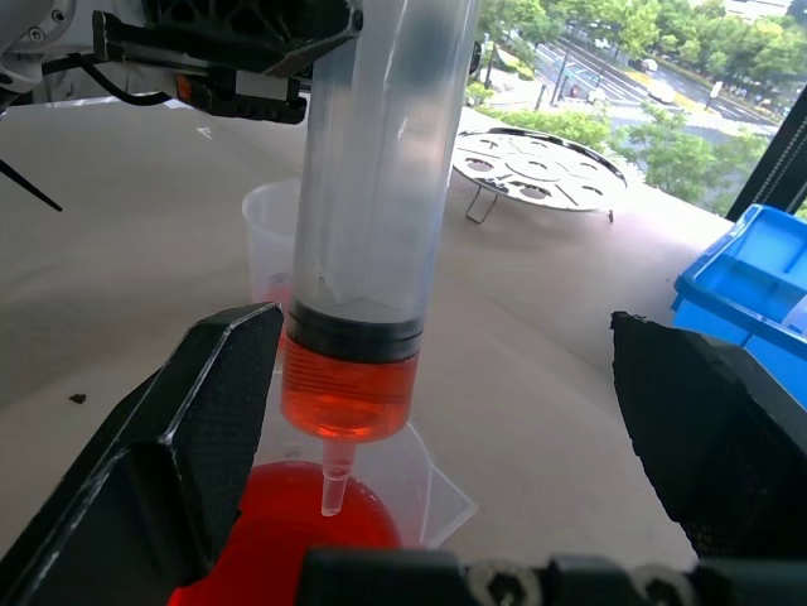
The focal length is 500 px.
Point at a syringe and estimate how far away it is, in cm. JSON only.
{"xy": [387, 89], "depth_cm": 11.0}
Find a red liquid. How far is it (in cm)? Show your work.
Location: (334, 398)
Endpoints: (284, 384), (410, 402)
Size in pixels = sqrt((410 - 284)^2 + (402 - 384)^2) = 127 px
Actual size ≈ 3.6 cm
Distance = focal length * actual size / size in pixels = 500 * 3.6 / 127 = 14.2 cm
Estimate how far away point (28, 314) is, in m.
0.30
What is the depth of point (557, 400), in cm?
30.8
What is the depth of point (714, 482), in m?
0.07
